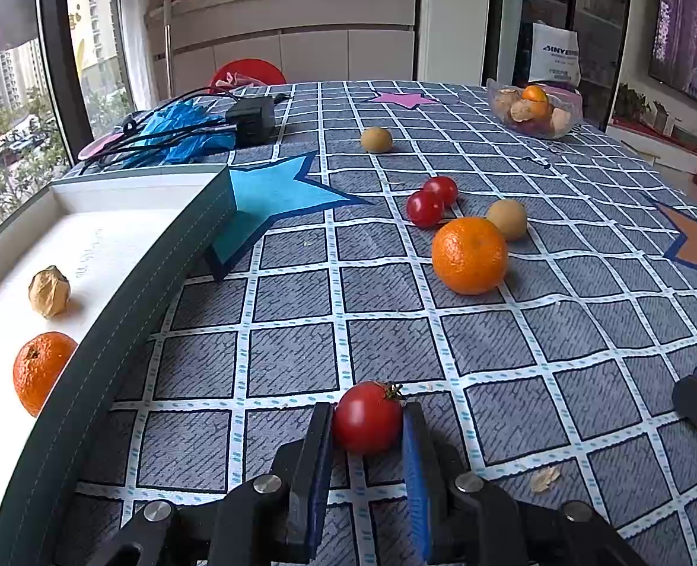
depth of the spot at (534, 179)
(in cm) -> 27.7 centimetres.
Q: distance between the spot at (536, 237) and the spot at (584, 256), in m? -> 0.034 metres.
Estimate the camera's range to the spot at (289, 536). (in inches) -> 2.4 inches.
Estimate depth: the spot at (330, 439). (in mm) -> 100 millimetres.
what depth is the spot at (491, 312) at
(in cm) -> 16.0 centimetres.
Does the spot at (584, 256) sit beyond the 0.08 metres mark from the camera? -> Yes.
